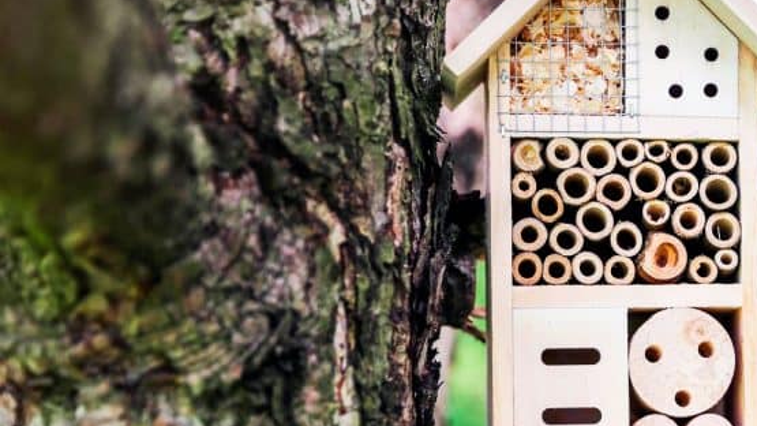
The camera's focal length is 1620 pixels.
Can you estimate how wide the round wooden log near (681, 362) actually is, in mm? 44
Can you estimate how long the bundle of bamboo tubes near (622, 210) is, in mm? 93
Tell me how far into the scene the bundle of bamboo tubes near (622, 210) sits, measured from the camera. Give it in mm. 678
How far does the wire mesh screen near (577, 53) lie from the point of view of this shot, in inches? 26.6
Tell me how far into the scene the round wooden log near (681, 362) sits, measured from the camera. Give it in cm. 66.3
